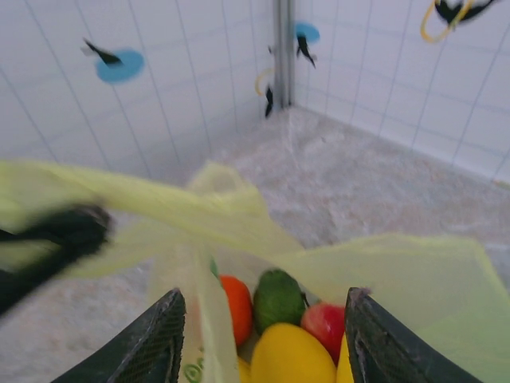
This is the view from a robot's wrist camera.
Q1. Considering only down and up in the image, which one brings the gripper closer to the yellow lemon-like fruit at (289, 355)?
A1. down

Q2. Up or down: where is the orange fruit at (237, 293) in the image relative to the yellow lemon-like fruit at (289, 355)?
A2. up

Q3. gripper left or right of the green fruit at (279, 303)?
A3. left

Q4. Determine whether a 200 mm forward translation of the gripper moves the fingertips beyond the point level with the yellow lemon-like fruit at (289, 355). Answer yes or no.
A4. yes

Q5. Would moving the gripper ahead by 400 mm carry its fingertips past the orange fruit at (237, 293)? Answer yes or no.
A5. yes

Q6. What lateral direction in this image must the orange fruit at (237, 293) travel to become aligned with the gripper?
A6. right

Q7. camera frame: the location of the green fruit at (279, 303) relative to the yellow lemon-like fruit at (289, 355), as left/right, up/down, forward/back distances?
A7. 4 mm left, 21 mm up and 60 mm forward

